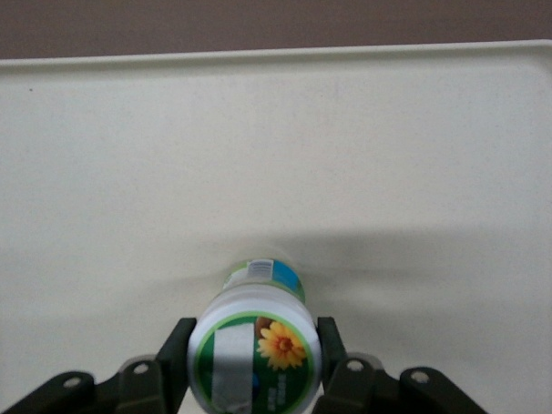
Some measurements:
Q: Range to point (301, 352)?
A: 13.4 centimeters
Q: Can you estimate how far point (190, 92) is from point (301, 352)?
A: 15.9 centimeters
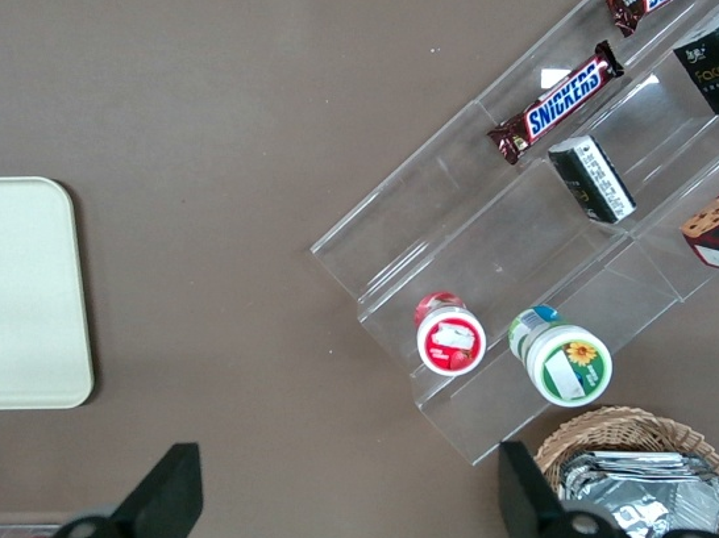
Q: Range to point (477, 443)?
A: 43.3 centimeters
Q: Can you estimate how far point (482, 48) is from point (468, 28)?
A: 2.5 centimeters
